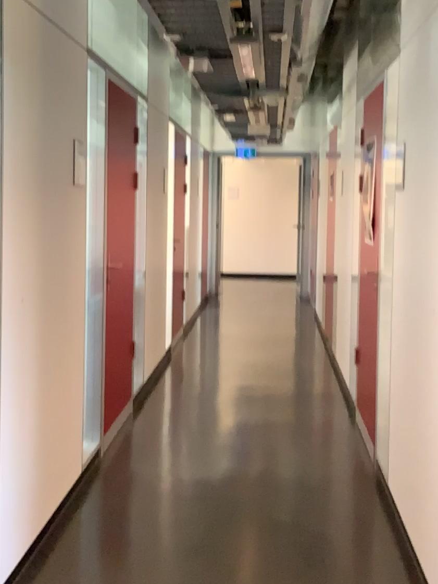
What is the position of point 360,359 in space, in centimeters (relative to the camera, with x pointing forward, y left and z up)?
(481, -81, -38)

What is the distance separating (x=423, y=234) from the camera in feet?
11.4

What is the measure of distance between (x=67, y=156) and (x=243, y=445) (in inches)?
81.5

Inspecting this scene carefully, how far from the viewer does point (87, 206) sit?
14.1 ft

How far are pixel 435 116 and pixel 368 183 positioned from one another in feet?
5.04

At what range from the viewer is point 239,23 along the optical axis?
4.24 metres

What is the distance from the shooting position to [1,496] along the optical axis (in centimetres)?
286

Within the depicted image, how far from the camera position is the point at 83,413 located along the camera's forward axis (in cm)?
435

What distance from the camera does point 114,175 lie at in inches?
185

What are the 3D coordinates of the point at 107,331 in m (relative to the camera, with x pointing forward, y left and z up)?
(4.69, 0.63, -0.22)

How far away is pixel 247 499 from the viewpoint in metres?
4.26

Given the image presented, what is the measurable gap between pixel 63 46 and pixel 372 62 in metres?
1.74

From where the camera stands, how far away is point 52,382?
371 centimetres

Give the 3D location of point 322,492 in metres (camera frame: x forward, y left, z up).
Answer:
(4.42, -0.53, -1.03)

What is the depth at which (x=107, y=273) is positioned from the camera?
4.65 meters
